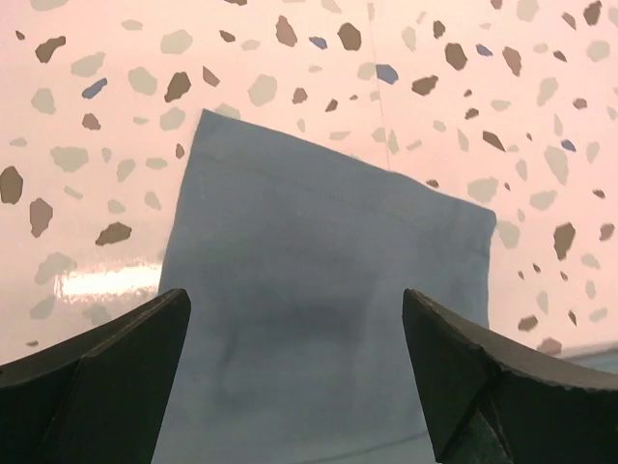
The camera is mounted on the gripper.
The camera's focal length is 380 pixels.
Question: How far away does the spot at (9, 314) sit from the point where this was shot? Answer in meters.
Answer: 0.196

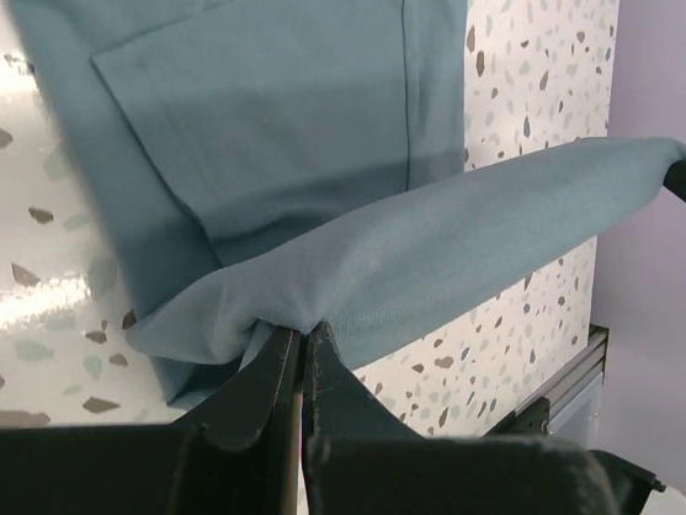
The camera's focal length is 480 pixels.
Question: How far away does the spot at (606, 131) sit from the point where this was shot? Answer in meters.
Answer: 0.649

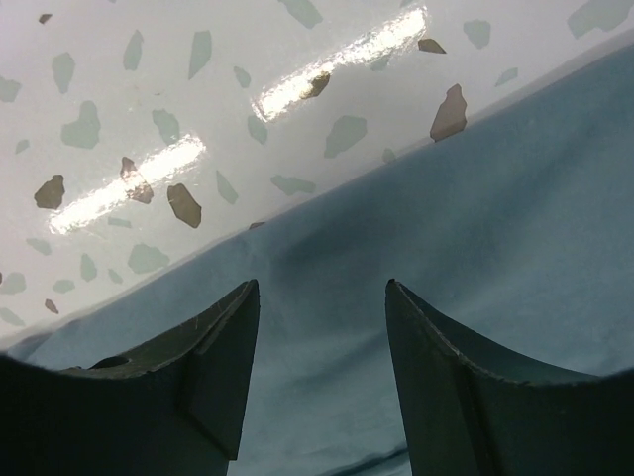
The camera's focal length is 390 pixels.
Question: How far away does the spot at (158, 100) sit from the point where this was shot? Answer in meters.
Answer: 0.155

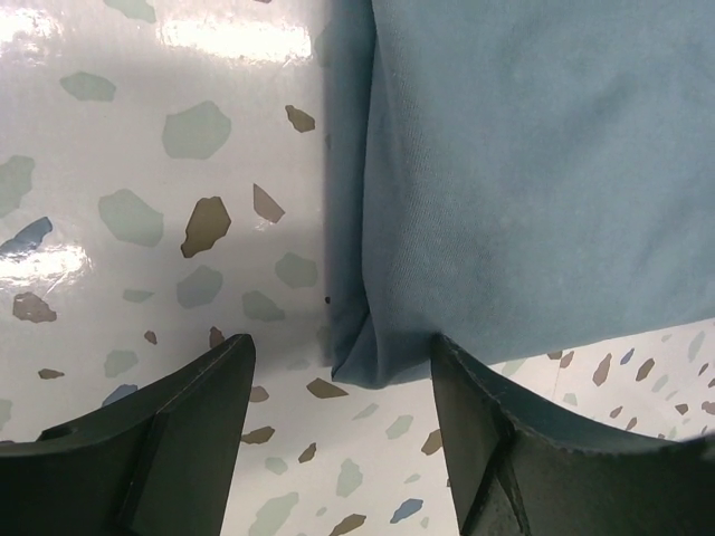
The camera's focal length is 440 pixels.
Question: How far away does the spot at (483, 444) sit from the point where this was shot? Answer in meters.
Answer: 0.087

